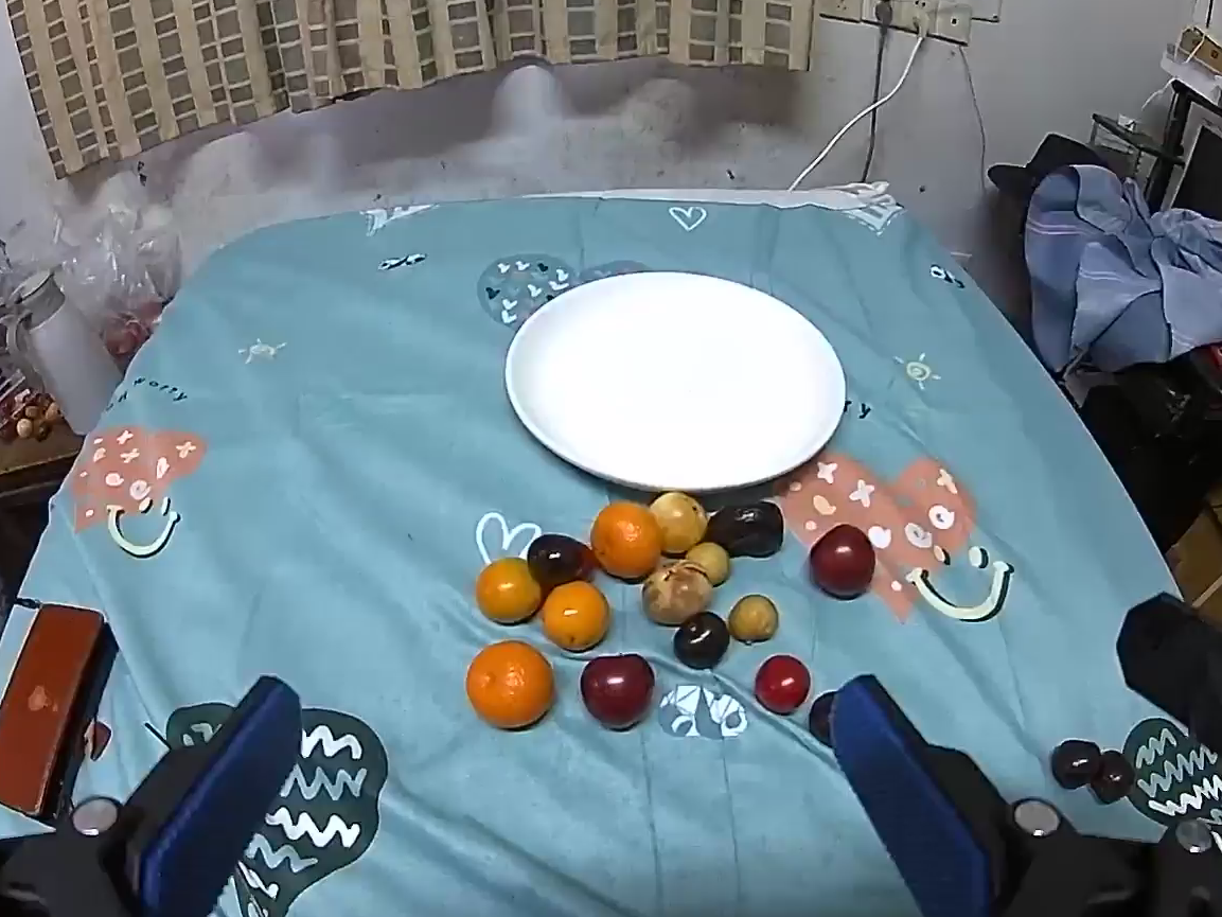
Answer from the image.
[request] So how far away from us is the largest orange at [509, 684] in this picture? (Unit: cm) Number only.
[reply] 32.3
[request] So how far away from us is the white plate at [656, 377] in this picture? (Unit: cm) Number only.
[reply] 51.0
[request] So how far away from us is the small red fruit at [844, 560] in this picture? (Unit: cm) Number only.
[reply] 36.1
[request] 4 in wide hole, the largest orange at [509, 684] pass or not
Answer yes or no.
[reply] yes
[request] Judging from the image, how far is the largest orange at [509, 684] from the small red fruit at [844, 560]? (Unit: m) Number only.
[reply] 0.206
